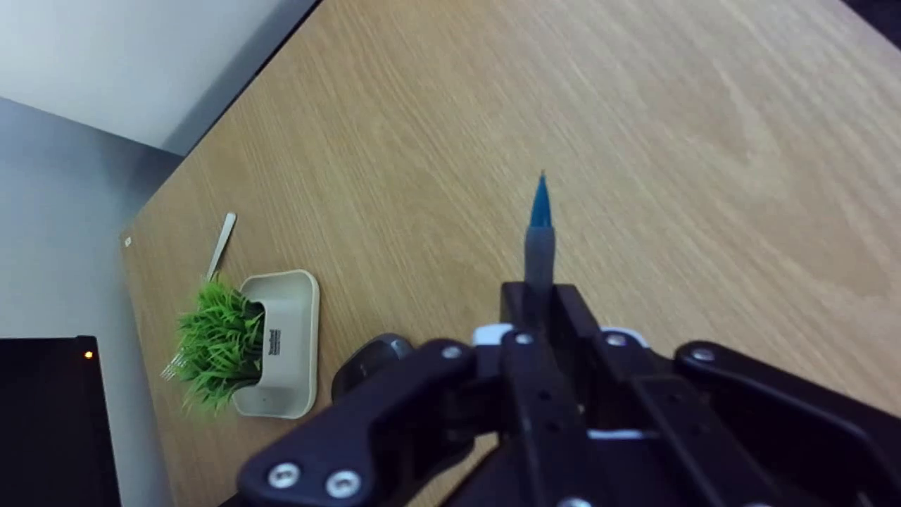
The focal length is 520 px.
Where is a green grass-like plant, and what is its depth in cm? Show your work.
Position in the image: (220, 329)
Endpoints: (180, 341), (262, 347)
Span in the image = √((262 − 180)² + (347 − 341)²) = 82 px
True span ≈ 7.5 cm
Distance = focal length × true span ÷ span in the image = 520 × 7.5 ÷ 82 = 47.6 cm
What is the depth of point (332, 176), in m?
0.510
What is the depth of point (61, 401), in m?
0.426
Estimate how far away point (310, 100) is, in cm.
54.7
